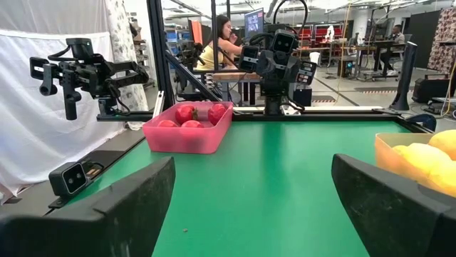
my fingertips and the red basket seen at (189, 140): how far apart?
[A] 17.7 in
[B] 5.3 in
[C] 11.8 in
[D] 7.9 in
A
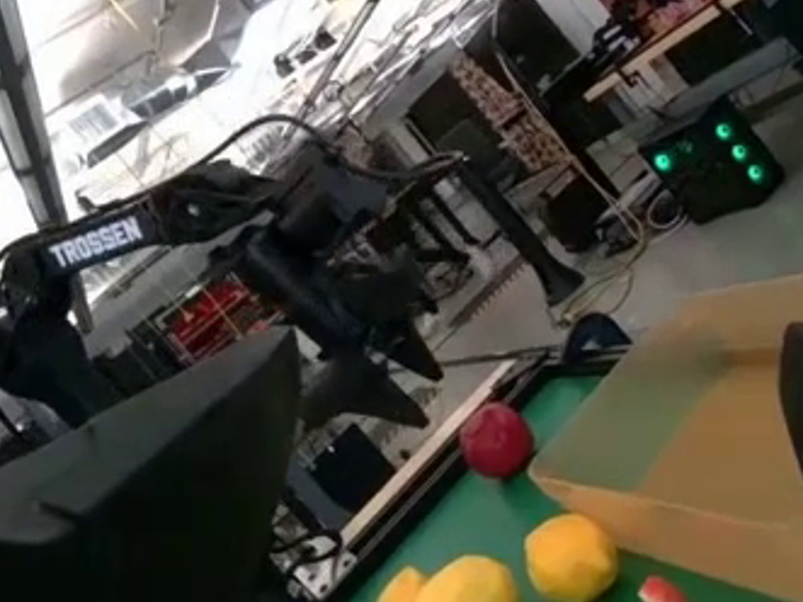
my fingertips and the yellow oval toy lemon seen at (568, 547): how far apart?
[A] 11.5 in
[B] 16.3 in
B
